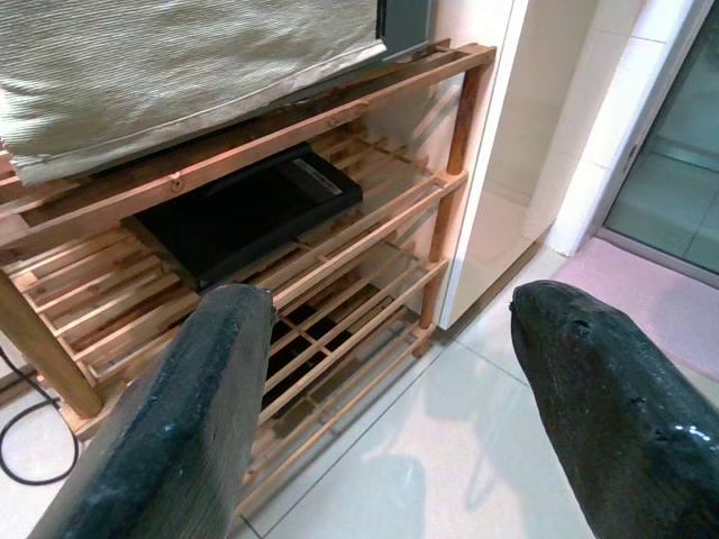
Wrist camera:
1. the depth at pixel (533,189)? (Unit: centimetres) Answer in JSON.
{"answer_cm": 95.0}
2. Depth of pixel (165,367) from the viewer? (Unit: centimetres) Answer in JSON.
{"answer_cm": 6.4}
3. Which one's further back, pixel (553,221) or pixel (126,71)? Answer in JSON.
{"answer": "pixel (553,221)"}
4. Looking at this photo, is pixel (692,359) farther from the camera than pixel (576,491)? Answer in JSON.
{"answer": true}
5. From this vantage point, how far off is pixel (179,60)? (Unit: centimetres) Answer in JSON.
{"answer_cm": 30.8}
6. How far apart are pixel (553,221) and pixel (576,491) in real space, point to point? (Unit: centimetres) Answer in JSON.
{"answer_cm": 128.2}
7. Measure the straight-line distance from pixel (126,71) to pixel (165,367). (Unit: centimetres) Answer in JSON.
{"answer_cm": 28.8}
8. Can you estimate how far pixel (692,359) is from pixel (533,189)? (Unit: centimetres) Answer in JSON.
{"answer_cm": 53.9}
